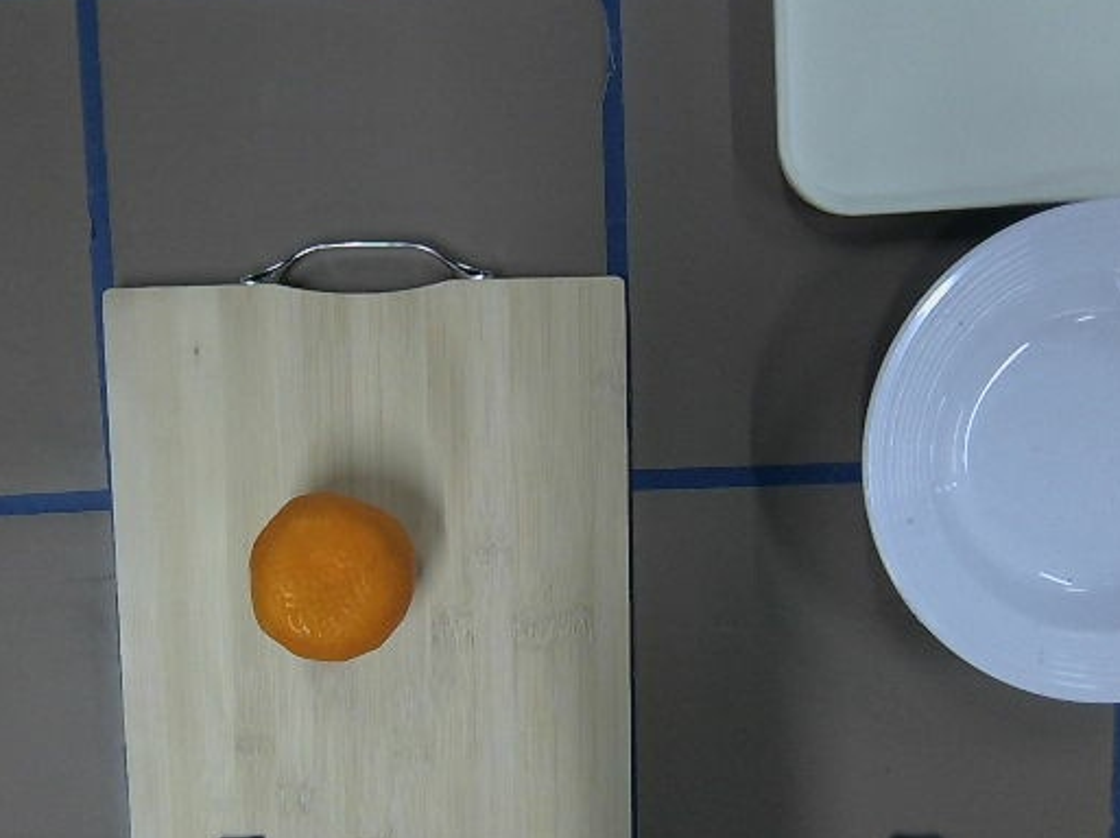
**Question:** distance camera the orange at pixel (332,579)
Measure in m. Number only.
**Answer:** 0.41

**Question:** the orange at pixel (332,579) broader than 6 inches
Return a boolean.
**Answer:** false

